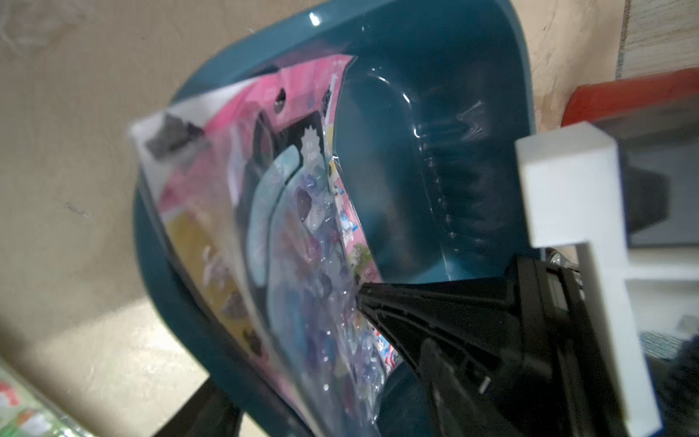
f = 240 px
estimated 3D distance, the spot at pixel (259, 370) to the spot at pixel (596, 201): 0.109 m
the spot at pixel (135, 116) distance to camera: 0.100 m
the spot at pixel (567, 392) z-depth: 0.090 m
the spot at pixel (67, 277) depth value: 0.099 m
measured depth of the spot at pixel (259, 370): 0.072 m
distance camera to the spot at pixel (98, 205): 0.100 m
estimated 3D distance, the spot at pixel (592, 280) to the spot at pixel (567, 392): 0.044 m
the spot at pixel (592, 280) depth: 0.078 m
